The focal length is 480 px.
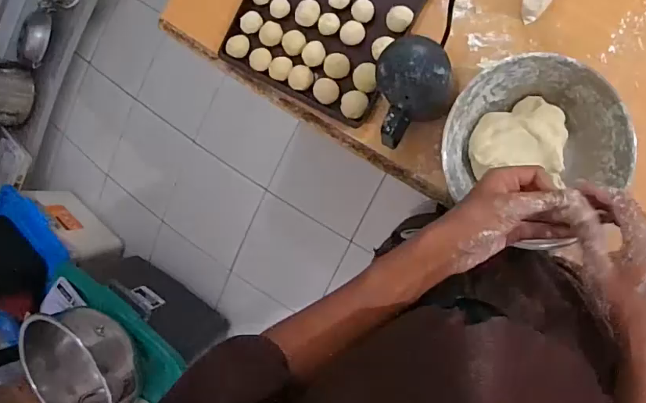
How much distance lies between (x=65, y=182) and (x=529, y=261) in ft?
5.909

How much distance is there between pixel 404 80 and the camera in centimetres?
48.9

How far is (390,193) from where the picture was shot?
1.385 metres

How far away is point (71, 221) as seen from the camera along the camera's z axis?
151.5 centimetres

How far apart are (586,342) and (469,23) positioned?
0.416m

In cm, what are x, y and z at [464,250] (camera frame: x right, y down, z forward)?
(12.0, 4.4, 40.4)

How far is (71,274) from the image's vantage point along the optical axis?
4.177 feet

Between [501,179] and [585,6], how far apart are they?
12.16 inches

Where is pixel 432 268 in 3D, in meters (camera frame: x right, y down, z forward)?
(0.093, 0.059, 0.406)

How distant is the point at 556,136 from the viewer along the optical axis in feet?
1.672

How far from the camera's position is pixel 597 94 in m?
0.483

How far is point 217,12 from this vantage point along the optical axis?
66.2 centimetres

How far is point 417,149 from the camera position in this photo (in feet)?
1.982

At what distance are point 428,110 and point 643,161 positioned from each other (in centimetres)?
29.9

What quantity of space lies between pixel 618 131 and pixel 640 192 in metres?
0.122

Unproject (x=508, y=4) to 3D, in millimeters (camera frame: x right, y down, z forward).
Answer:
(237, -258, 559)

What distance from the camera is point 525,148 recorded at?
516mm
